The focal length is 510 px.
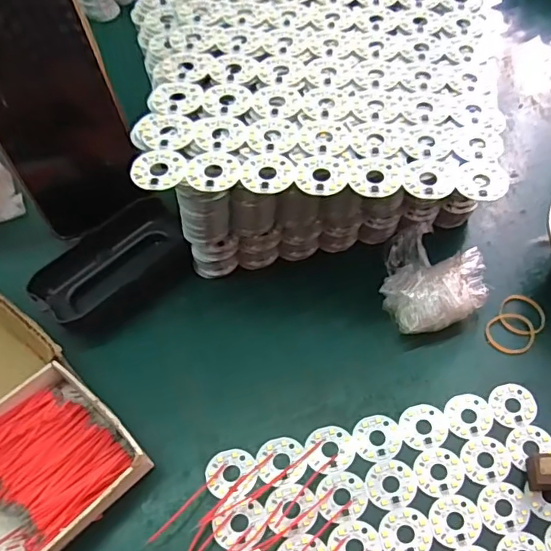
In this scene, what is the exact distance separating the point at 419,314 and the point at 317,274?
0.090m

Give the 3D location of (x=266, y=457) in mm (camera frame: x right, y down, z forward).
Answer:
(-5, 113, 300)

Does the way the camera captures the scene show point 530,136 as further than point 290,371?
Yes

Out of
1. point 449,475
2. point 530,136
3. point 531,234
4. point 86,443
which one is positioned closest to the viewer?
point 449,475

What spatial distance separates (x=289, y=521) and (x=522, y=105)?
413 millimetres

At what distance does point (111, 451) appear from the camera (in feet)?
1.006

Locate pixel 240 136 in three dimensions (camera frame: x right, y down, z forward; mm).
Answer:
(-16, -76, 335)

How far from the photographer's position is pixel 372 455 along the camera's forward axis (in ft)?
0.956

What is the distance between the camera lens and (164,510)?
289mm

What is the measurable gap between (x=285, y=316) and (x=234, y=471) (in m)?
0.116

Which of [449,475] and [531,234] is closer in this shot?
[449,475]

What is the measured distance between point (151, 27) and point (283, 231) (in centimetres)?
17.3

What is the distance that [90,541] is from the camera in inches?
11.26

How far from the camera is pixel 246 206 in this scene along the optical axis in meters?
0.342

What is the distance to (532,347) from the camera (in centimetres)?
32.2

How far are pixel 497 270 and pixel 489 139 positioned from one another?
9.8 cm

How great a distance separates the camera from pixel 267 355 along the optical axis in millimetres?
345

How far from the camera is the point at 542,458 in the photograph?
0.260m

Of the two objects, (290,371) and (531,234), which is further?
(531,234)

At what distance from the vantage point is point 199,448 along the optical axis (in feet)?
1.018

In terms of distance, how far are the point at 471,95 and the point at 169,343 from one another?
0.254 meters

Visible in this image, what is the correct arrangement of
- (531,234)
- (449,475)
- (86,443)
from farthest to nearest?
(531,234)
(86,443)
(449,475)

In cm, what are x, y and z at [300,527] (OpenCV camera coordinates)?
(1.4, 14.6, 27.0)
